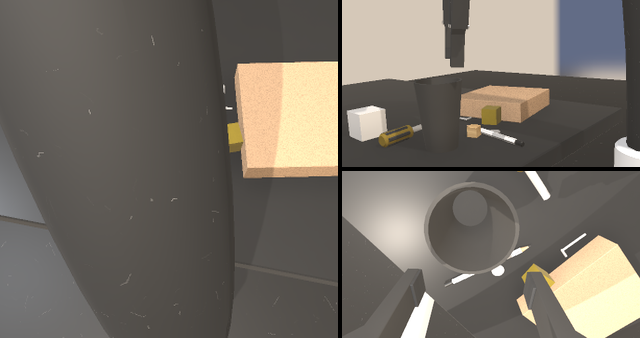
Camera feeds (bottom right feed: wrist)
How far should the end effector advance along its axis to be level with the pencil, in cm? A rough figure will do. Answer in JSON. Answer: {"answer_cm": 12}
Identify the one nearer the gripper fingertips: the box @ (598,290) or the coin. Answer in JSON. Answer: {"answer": "coin"}
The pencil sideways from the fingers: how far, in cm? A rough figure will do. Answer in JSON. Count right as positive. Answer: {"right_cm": -2}
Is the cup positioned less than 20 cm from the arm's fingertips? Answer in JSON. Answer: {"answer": true}
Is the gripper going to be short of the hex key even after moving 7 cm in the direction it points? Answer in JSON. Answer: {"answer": true}
